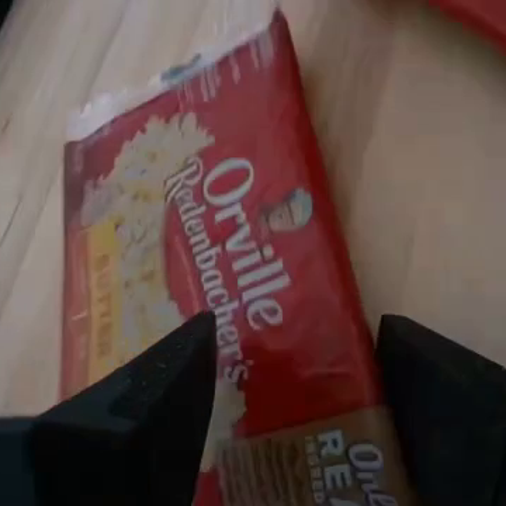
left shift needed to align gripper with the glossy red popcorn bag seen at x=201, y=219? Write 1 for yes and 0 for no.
1
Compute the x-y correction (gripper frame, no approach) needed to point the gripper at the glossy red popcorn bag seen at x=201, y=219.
left: 28 mm, then up: 20 mm
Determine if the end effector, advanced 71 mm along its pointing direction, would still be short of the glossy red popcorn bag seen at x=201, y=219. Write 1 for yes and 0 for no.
0
